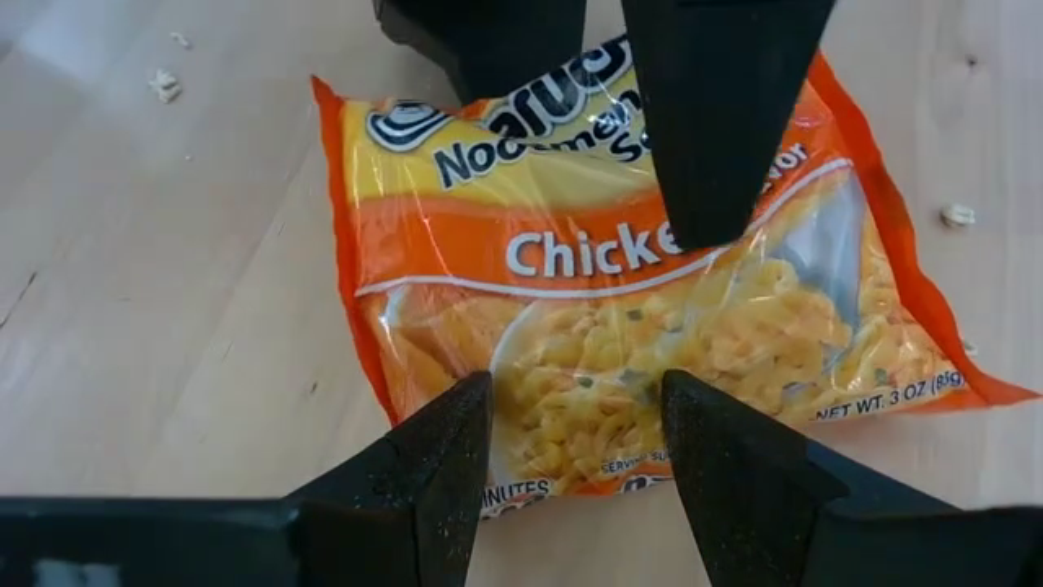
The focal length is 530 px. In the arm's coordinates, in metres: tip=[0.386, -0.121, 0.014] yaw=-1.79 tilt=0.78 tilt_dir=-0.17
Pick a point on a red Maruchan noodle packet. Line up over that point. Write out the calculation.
Red Maruchan noodle packet: at (519, 276)
Spot straight below the gripper: (575, 391)
Offset right in the image ≈ -0.010 m
Offset up in the image ≈ 0.022 m
Image right, in the arm's axes = (cos(yaw), sin(yaw)) = (cos(-1.79), sin(-1.79)) = (-0.217, -0.976)
Image up, in the arm's axes = (-sin(yaw), cos(yaw)) = (0.976, -0.217)
Move = offset right × image right + offset up × image up = -0.010 × (-0.217, -0.976) + 0.022 × (0.976, -0.217) = (0.024, 0.005) m
Goal = tip + move = (0.386, -0.121) + (0.024, 0.005) = (0.410, -0.116) m
Length of the move = √(0.024² + 0.005²) = 0.025 m
Already lined up (within 0.02 m)? 0.025 ≥ 0.02, so no
